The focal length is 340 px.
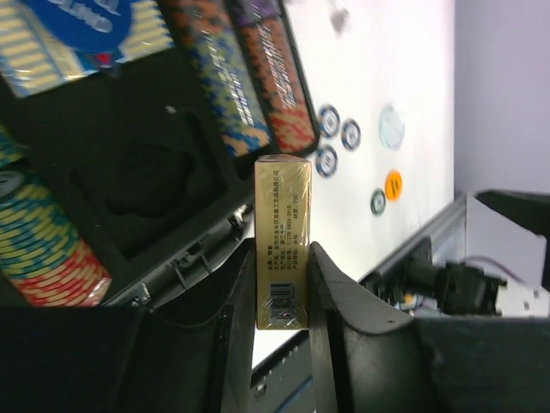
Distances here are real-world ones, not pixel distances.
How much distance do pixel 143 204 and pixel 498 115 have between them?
72.6cm

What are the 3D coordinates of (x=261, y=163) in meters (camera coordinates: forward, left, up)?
(0.119, 0.006, 0.016)

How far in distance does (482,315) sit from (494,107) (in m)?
0.434

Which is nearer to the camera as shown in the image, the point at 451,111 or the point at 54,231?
the point at 54,231

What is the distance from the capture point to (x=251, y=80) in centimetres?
26.5

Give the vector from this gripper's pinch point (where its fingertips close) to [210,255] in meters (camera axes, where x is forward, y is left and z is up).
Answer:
(0.149, 0.063, -0.024)

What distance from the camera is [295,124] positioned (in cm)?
28.7

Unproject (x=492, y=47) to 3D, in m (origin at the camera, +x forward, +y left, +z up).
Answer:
(0.643, -0.413, 0.308)

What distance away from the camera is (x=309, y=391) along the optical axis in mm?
457

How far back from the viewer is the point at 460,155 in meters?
0.758

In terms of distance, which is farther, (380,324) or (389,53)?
(389,53)

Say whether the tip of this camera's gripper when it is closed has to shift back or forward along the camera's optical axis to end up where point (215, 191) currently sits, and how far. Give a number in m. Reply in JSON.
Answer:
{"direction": "forward", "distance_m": 0.111}

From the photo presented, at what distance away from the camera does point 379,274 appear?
1.777 feet

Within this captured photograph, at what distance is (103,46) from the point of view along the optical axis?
171mm

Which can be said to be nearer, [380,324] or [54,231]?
[380,324]

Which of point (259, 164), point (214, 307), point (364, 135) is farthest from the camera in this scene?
point (364, 135)

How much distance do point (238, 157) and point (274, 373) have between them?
280 millimetres

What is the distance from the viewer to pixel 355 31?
0.433m

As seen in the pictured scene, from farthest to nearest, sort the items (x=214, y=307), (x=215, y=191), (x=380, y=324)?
(x=215, y=191) → (x=214, y=307) → (x=380, y=324)

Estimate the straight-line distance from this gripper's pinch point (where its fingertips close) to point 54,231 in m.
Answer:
0.122

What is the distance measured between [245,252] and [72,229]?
121 mm

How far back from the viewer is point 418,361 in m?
0.033

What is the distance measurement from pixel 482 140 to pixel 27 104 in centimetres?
79.2

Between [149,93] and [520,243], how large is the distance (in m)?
0.843

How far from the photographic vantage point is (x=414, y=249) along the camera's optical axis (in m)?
0.614

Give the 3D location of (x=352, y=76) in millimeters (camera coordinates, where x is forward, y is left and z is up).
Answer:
(441, -97, 172)

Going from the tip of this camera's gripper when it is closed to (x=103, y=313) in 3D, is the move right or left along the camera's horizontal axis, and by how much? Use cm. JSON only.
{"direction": "left", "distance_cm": 1.9}
